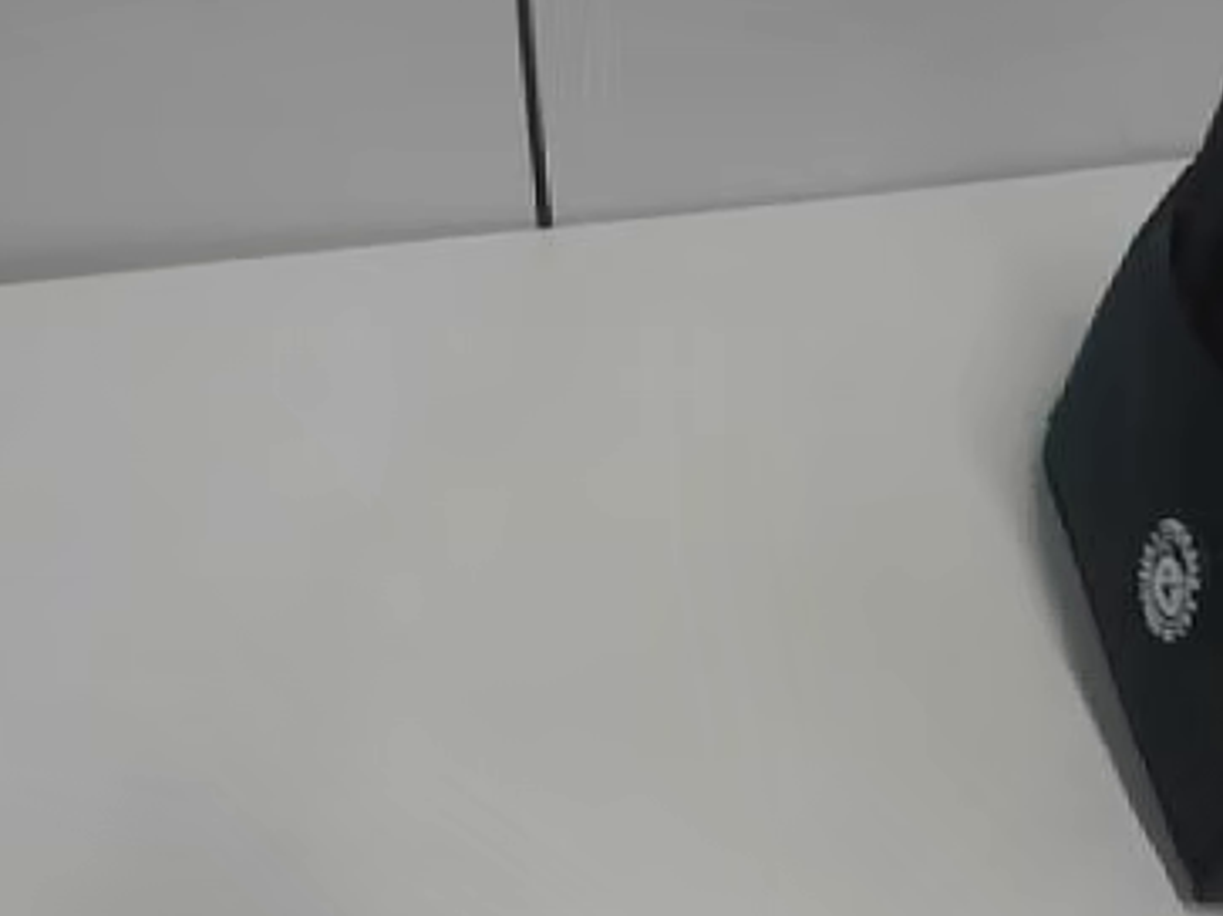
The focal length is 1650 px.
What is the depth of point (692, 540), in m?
0.548
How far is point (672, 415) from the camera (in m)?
0.599
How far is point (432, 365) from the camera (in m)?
0.611
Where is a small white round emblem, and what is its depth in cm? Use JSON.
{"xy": [1170, 570], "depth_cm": 45.1}
